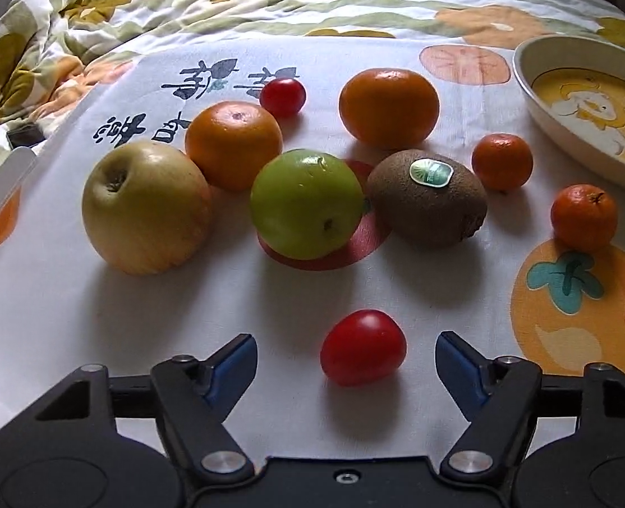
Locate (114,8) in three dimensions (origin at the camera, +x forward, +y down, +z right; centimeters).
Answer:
(96.9, -70.6, -59.4)

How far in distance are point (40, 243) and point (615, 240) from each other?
14.51 inches

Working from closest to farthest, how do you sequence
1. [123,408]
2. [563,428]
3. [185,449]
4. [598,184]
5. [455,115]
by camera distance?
1. [185,449]
2. [123,408]
3. [563,428]
4. [598,184]
5. [455,115]

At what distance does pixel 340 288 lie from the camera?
0.20 metres

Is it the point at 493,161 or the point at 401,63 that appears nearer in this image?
the point at 493,161

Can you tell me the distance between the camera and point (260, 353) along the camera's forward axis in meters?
0.19

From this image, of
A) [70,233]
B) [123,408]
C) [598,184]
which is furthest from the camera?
[70,233]

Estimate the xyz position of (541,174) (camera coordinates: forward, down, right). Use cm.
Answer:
(23.2, -5.0, 14.3)

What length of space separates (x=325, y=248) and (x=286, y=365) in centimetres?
5.7

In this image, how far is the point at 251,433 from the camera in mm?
165

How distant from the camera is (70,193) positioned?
0.27m

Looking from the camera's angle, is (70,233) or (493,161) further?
(70,233)

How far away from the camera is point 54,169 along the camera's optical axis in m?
0.30

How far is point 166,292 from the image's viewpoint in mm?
213

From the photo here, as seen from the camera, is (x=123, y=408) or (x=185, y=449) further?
(x=123, y=408)

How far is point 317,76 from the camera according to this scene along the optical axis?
12.77 inches

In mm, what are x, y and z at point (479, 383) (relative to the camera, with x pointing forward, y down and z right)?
(100, 34, 43)

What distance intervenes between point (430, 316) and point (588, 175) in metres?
0.15

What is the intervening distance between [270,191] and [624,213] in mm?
213

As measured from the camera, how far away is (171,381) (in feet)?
0.30

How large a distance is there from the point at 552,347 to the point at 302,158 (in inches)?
5.82

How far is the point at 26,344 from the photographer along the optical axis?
0.20 metres

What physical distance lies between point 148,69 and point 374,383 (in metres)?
0.37
